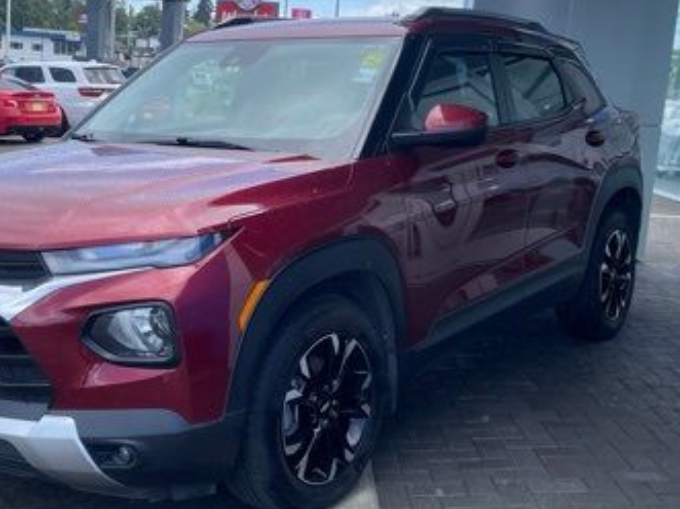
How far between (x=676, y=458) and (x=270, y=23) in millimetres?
2797

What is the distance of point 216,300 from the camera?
2.99 metres

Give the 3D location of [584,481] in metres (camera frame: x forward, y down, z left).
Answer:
(4.07, 0.93, -1.00)

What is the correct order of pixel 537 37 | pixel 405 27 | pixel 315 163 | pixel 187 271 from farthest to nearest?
pixel 537 37, pixel 405 27, pixel 315 163, pixel 187 271

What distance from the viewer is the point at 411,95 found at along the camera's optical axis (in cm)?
410

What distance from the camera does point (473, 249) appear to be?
4391 millimetres

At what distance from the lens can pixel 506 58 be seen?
5.00m

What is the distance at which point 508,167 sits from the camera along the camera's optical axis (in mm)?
4662

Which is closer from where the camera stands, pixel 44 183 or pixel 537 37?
pixel 44 183

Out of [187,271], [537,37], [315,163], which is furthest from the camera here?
[537,37]

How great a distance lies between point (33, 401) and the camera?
299 cm

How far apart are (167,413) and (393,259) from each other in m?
1.23

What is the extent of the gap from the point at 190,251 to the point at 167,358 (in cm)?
33

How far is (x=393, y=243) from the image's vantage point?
381 cm

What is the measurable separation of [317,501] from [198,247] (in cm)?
114

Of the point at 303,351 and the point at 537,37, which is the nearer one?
the point at 303,351

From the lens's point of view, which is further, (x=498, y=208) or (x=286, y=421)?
(x=498, y=208)

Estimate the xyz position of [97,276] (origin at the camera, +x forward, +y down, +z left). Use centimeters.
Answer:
(293, 7, 74)

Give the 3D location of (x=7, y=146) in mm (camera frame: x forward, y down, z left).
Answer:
(19672, -2217, 6843)

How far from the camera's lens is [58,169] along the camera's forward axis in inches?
142

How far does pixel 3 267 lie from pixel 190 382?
0.69m

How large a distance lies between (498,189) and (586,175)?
1.23 meters

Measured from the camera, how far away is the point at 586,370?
18.4ft
